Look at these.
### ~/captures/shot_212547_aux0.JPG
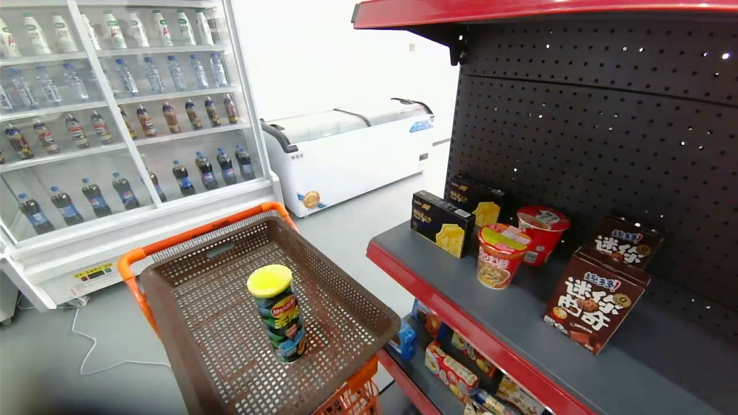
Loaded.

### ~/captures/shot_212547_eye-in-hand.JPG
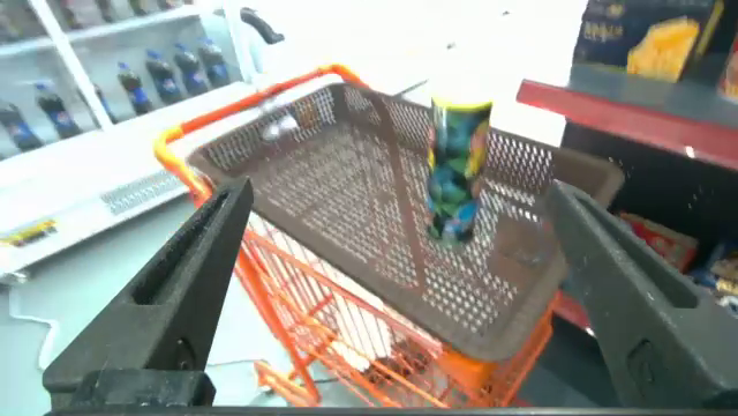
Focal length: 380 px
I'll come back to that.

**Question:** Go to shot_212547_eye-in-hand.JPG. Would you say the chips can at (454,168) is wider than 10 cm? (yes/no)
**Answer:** no

